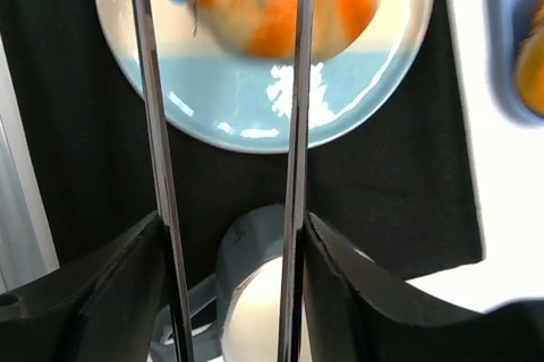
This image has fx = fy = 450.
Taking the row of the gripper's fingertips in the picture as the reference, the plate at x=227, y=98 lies above it.
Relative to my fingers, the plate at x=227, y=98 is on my left.
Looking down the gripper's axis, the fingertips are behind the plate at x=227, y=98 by 13.3 centimetres.
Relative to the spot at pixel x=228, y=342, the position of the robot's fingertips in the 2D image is higher.
